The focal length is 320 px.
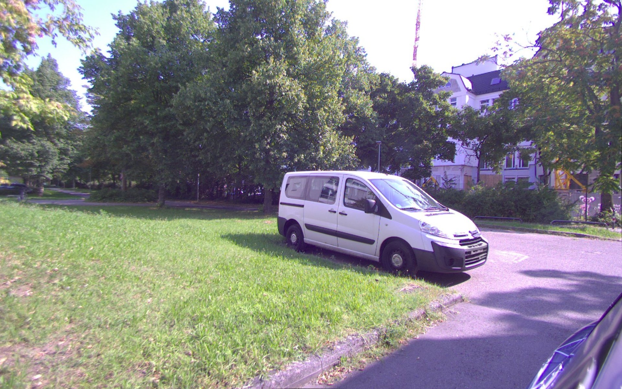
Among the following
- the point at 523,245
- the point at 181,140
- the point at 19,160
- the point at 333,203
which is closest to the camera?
the point at 333,203

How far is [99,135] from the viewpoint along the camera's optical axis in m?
17.4

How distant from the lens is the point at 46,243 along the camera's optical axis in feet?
15.0

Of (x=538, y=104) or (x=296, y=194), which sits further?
(x=538, y=104)

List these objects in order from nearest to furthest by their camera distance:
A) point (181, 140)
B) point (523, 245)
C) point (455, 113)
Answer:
point (523, 245) → point (181, 140) → point (455, 113)

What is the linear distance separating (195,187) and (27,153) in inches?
550

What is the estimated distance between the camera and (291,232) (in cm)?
810

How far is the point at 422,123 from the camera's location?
80.5 ft

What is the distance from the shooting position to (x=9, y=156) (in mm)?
27318

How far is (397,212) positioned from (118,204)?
20.0 meters

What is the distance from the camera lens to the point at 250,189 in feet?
96.3

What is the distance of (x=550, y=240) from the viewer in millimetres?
10070

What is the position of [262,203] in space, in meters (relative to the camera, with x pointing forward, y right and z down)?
(16.70, -2.31, 0.63)

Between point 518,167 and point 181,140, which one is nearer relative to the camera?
point 181,140

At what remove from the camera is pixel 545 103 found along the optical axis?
57.1 ft

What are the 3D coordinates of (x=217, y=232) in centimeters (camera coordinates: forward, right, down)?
(814, -227, 103)

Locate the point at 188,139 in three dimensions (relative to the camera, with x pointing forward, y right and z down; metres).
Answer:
(17.59, -6.48, -2.67)

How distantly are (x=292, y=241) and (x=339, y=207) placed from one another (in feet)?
6.18

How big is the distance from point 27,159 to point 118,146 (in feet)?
54.4

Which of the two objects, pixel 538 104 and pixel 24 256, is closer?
pixel 24 256

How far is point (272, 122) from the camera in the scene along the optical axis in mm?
13900

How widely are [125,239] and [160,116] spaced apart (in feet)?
43.9

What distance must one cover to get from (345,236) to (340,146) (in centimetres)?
876
